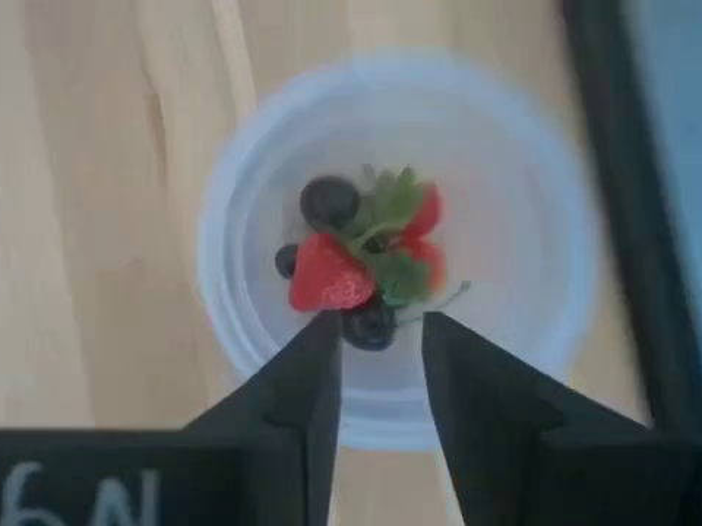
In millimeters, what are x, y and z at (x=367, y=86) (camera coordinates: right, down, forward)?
(5, -49, 133)

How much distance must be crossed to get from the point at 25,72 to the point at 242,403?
20.7 cm

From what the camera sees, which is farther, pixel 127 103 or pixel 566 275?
pixel 127 103

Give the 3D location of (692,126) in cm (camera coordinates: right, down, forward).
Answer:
(16.2, -6.5, 23.3)

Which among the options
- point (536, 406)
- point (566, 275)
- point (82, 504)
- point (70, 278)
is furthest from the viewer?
point (70, 278)

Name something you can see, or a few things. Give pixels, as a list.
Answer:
- small round clear plastic tupperware (395,250)

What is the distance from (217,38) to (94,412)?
169 millimetres

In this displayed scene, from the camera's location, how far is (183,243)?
0.657 ft

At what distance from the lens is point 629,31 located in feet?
0.707

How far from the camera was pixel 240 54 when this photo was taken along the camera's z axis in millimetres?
206

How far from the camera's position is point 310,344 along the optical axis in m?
0.086

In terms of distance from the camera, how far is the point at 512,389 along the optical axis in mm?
71

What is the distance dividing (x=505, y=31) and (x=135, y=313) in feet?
0.682

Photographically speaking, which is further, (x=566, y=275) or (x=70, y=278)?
(x=70, y=278)

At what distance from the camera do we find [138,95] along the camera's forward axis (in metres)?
0.200

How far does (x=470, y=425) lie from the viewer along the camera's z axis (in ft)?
0.259

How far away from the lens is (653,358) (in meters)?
0.219
